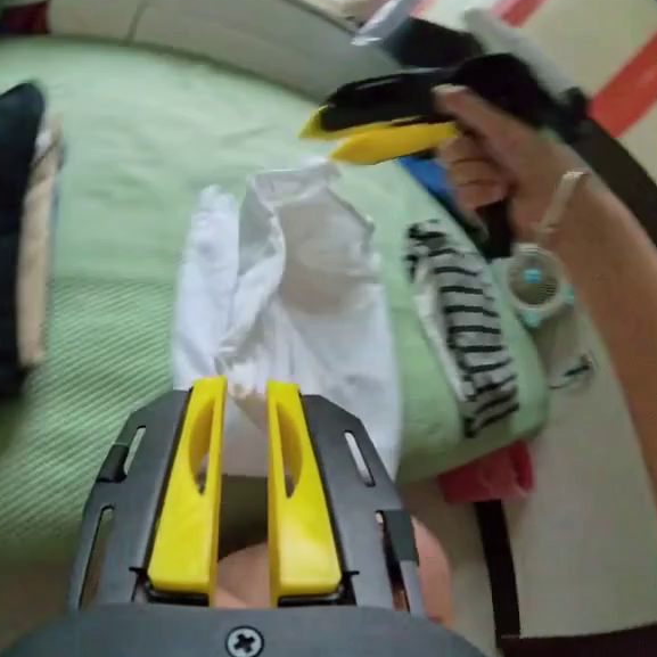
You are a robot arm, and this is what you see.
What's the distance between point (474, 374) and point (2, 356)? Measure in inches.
Looks like 21.2 in.
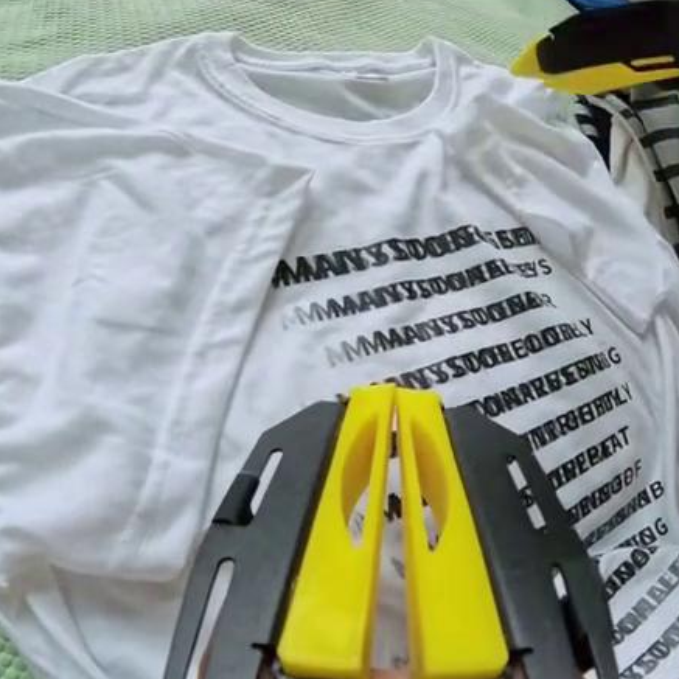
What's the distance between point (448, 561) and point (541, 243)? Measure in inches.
Looks like 9.7 in.
